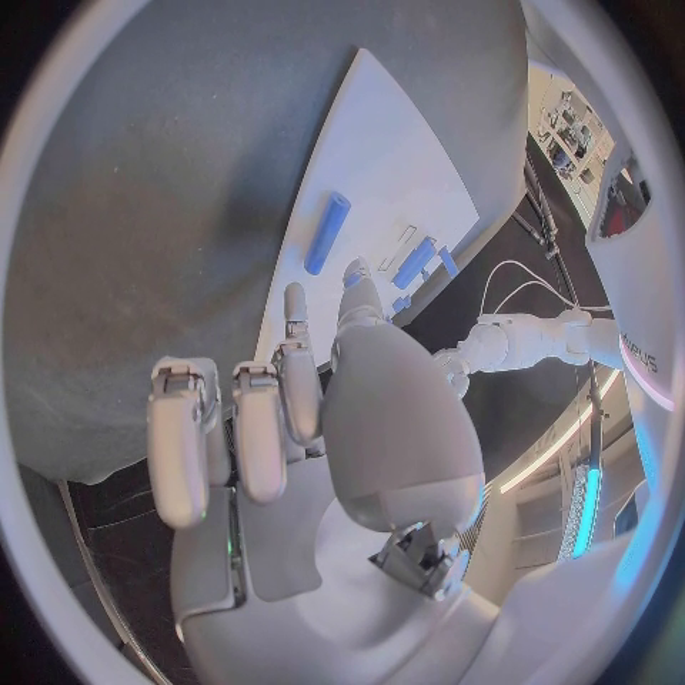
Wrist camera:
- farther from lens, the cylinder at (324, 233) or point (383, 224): point (383, 224)
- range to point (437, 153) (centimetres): 12.1
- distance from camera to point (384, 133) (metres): 0.089
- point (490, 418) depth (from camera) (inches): 32.5
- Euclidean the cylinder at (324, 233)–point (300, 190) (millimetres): 27
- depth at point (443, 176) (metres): 0.149
